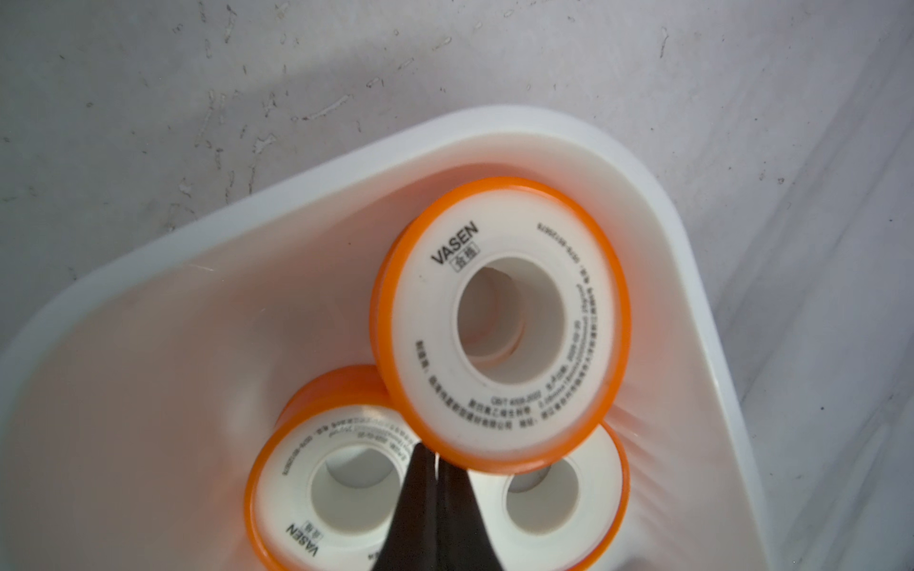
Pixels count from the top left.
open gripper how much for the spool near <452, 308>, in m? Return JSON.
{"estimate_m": 0.069}
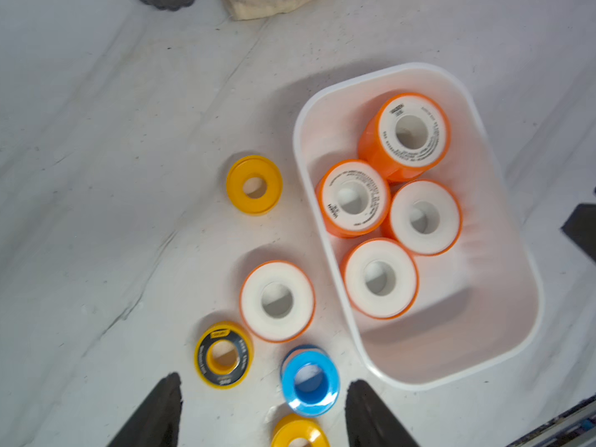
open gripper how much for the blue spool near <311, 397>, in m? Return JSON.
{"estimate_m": 0.054}
